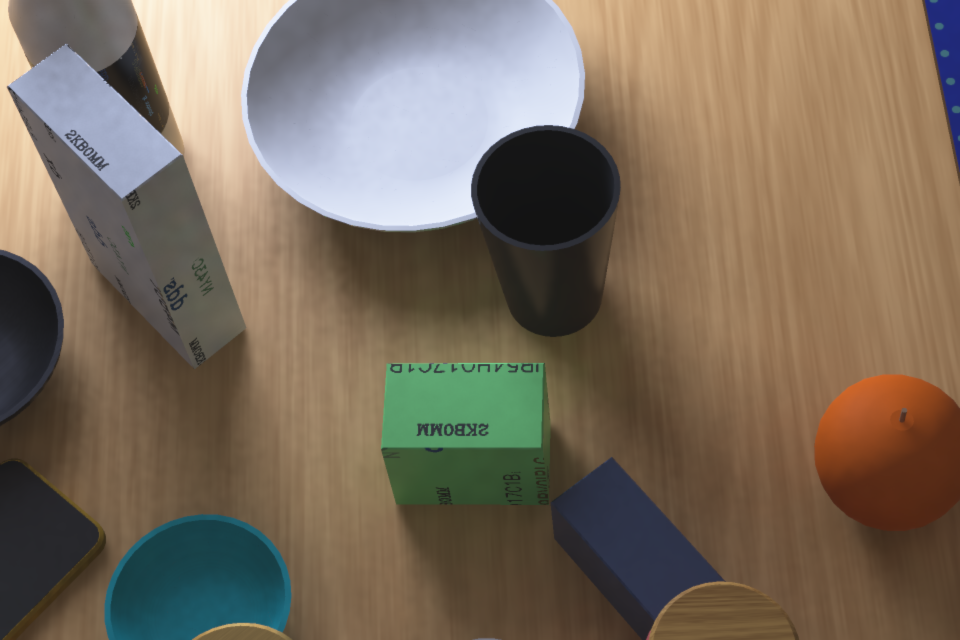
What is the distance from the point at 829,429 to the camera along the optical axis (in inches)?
35.97

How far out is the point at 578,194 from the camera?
982 millimetres

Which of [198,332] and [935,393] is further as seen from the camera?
[198,332]

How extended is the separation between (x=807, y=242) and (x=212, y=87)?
348 millimetres

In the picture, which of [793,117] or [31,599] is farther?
[793,117]

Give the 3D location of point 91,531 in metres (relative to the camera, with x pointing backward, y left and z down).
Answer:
(-0.966, 0.193, 0.105)

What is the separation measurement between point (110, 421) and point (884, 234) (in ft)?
1.368

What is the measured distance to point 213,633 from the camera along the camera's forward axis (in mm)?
793

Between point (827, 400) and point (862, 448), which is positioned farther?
point (827, 400)

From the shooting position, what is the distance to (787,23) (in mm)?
1098

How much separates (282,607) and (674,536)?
19.0 cm

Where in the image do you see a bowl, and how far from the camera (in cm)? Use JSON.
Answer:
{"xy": [403, 100], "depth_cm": 108.7}

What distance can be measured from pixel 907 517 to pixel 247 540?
0.316 meters

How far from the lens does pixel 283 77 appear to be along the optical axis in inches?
42.49

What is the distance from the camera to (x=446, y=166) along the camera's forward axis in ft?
3.487

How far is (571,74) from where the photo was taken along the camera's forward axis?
105.2 cm

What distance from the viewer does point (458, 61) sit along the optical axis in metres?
1.097

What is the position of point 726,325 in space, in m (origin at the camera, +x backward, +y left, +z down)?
(-1.006, -0.128, 0.003)
